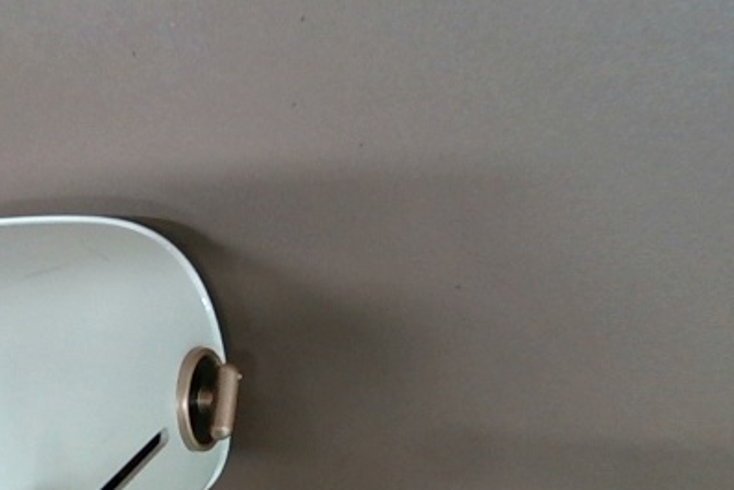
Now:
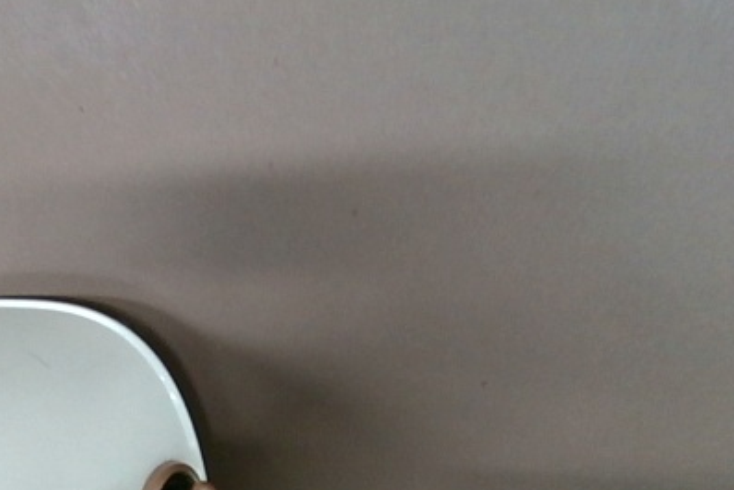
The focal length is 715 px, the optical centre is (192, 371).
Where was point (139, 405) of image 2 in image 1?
[178, 299]
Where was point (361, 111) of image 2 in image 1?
[366, 65]
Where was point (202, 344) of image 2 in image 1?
[225, 257]
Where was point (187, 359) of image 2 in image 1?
[212, 270]
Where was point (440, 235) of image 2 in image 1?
[424, 166]
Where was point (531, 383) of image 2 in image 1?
[490, 287]
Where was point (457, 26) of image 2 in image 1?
[444, 0]
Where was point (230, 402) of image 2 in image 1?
[246, 306]
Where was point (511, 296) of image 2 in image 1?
[477, 216]
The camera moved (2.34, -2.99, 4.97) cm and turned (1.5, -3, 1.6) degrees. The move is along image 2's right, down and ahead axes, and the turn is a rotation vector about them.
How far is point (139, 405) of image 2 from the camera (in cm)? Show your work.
Same point in image 1: (178, 299)
Lens distortion: small
Without the rotation = (178, 299) rotated by (-1.5, 3, -1.6) degrees = (214, 318)
Parallax in y = 318 − 405 = -87 px
Pixels from centre = 318 − 371 = -53 px
Depth = (focal length × move down − pixels from centre × move ahead) ÷ parallax = (715 × (-2.99) − (-53) × 4.97) ÷ (-87) = (-2137.85 − (-263.41)) ÷ (-87) = -1874.44 ÷ (-87) = 21.5 cm
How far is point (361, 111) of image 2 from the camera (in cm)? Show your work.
Same point in image 1: (366, 65)
Lens distortion: small
Without the rotation = (366, 65) rotated by (-1.5, 3, -1.6) degrees = (396, 78)
Parallax in x = 396 − 361 = 35 px
Pixels from centre = 396 − 192 = 204 px
Depth = (focal length × move right − pixels from centre × move ahead) ÷ parallax = (715 × 2.34 − 204 × 4.97) ÷ 35 = (1673.1 − 1013.88) ÷ 35 = 659.22 ÷ 35 = 18.8 cm
